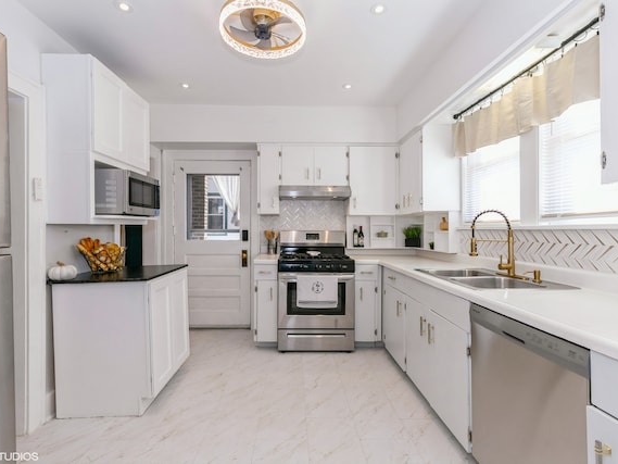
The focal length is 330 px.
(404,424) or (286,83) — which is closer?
(404,424)

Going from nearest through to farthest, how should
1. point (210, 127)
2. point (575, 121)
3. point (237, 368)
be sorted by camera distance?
point (575, 121)
point (237, 368)
point (210, 127)

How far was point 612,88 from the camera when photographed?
4.04ft

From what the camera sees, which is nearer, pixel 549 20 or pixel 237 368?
pixel 549 20

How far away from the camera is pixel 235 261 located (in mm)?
4016

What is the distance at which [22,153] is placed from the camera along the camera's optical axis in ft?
6.38

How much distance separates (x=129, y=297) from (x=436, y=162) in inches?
107

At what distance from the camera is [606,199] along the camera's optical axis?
1.70 meters

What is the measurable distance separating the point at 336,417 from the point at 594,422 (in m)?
1.47

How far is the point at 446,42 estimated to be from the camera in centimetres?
241

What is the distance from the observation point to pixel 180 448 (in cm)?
183

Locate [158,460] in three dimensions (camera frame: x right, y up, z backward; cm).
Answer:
(-80, -121, -174)

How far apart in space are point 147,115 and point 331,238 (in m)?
2.26

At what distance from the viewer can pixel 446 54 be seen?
2484mm

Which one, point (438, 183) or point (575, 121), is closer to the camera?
point (575, 121)

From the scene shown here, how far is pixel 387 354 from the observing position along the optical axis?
3.23 metres

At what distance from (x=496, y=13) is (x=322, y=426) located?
261 cm

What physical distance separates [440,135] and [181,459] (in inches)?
123

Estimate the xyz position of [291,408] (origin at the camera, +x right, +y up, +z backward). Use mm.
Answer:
(-121, -1200, -2263)

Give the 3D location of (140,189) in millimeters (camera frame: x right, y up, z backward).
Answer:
(-1296, 325, -2514)

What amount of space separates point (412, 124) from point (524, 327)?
2368mm

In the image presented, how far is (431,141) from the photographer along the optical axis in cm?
309

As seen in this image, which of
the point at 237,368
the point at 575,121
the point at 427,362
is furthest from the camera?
the point at 237,368
